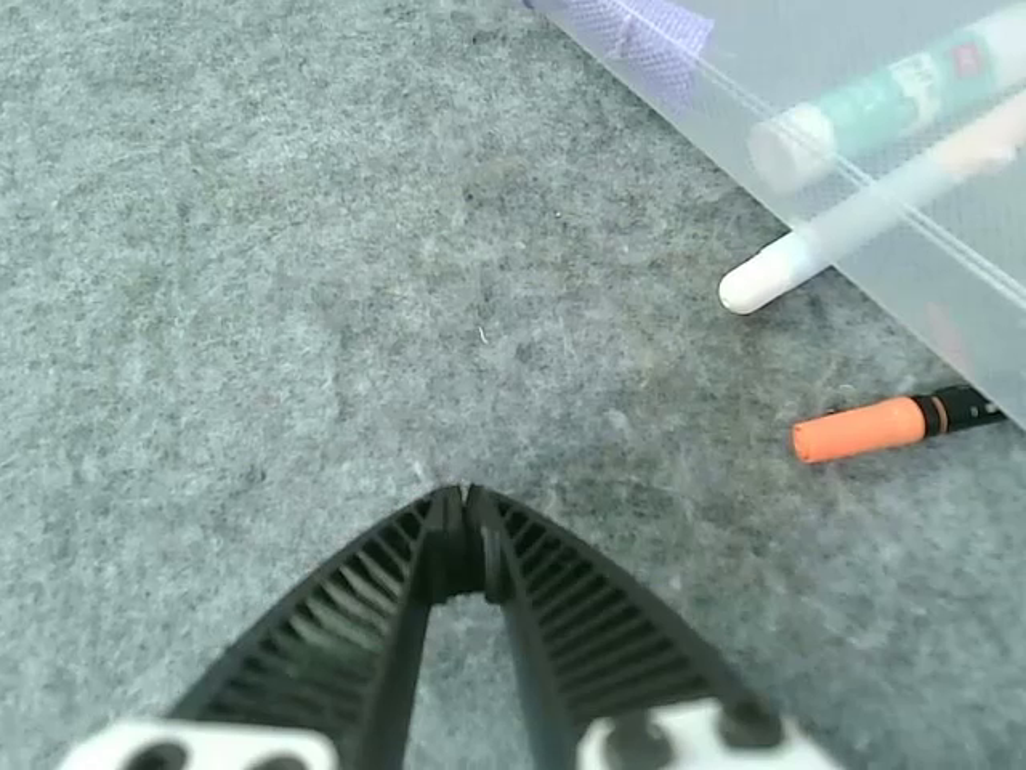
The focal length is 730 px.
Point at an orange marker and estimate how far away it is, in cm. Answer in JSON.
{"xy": [900, 421], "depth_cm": 15.9}
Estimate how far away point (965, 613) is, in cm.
15.9
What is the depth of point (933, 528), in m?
0.163
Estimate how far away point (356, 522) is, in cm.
16.1
